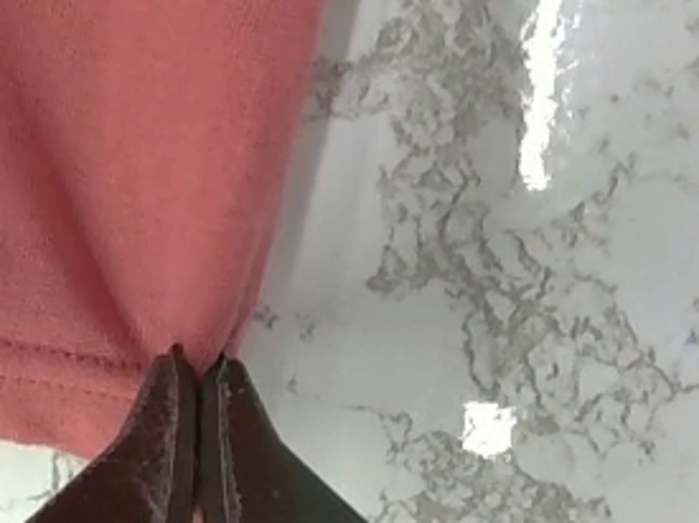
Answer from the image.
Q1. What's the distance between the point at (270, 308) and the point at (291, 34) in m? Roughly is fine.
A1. In the real scene, the point at (270, 308) and the point at (291, 34) are separated by 0.04 meters, point to point.

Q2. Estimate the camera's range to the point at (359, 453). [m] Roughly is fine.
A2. Seen from the camera, the point at (359, 453) lies at a depth of 0.16 meters.

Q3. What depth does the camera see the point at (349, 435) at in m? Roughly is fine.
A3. Looking through the camera, the point at (349, 435) is about 0.16 meters away.

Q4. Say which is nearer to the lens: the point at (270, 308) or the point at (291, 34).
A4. Of the point at (270, 308) and the point at (291, 34), nearest the camera position is the point at (291, 34).

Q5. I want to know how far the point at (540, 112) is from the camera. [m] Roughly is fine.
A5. The point at (540, 112) appears at a camera distance of 0.14 meters.

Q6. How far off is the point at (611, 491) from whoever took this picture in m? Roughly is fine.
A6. The point at (611, 491) is at a depth of 0.16 meters.

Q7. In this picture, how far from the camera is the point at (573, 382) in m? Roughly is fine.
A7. The point at (573, 382) has a depth from the camera of 0.15 meters.

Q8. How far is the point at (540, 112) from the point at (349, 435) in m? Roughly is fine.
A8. A straight line from the point at (540, 112) to the point at (349, 435) would be 0.06 meters long.

